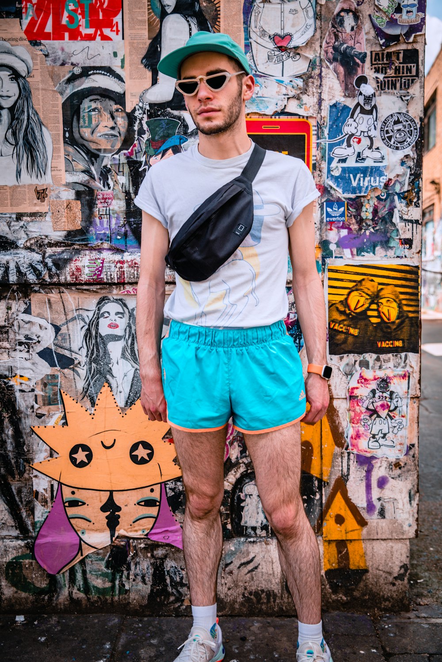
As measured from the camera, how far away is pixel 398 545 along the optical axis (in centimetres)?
244

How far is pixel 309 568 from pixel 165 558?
0.88 metres

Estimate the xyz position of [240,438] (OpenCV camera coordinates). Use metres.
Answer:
(0.09, 0.52, 2.46)

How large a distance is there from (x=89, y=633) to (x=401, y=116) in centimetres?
270

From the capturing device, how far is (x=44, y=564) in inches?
97.3

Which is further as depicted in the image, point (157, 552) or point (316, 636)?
point (157, 552)

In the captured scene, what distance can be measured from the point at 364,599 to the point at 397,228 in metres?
1.75

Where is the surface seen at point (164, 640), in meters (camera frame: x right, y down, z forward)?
(-0.25, 1.35, 2.25)

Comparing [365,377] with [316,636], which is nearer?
[316,636]

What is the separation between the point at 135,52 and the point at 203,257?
1.18m

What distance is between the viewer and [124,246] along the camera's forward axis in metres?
2.39

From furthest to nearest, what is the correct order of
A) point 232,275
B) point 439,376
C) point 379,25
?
point 439,376 → point 379,25 → point 232,275

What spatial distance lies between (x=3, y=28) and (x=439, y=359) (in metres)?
7.97

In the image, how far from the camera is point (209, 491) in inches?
76.4

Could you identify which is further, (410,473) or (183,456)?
(410,473)

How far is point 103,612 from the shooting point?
8.08 ft

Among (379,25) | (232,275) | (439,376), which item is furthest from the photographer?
(439,376)

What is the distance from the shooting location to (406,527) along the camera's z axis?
243 cm

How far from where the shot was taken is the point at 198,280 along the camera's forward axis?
183 centimetres

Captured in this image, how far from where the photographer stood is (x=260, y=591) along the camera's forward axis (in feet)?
8.04

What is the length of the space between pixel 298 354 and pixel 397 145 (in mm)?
1128

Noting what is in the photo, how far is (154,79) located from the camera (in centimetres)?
231

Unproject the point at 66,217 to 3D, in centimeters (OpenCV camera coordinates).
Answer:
(-72, -53, 239)
